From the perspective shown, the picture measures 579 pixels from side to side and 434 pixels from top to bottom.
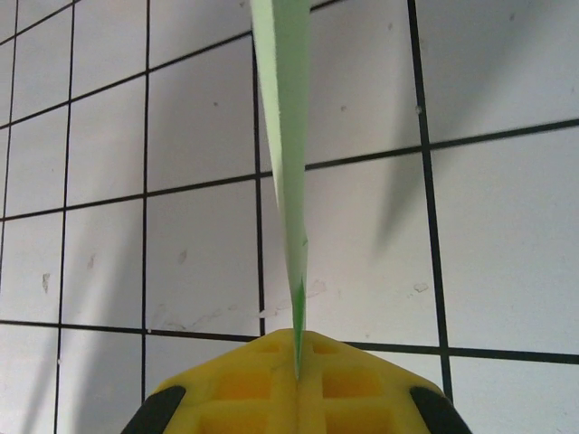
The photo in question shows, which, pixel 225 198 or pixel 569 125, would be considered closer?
pixel 569 125

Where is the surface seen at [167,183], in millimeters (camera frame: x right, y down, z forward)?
(-87, -26, 260)

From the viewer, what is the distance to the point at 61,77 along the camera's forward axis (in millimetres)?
337

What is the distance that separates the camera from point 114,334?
0.27 metres

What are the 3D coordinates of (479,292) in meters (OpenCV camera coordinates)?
(0.089, 0.034, 0.165)

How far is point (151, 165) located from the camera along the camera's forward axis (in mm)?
270

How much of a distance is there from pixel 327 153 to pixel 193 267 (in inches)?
4.62

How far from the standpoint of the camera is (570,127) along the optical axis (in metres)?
0.15

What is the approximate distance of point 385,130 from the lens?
0.19 meters

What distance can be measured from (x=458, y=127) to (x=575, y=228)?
0.221 feet

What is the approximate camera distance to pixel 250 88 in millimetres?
236

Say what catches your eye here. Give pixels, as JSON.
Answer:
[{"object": "pale green paper plane", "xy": [285, 136]}]

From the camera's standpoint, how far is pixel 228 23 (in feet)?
0.82

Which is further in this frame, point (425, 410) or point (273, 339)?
point (273, 339)

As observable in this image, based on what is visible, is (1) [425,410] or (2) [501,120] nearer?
(1) [425,410]

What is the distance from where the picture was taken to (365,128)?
0.647 feet

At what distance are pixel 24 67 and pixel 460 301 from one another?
453 mm

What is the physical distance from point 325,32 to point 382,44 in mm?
38
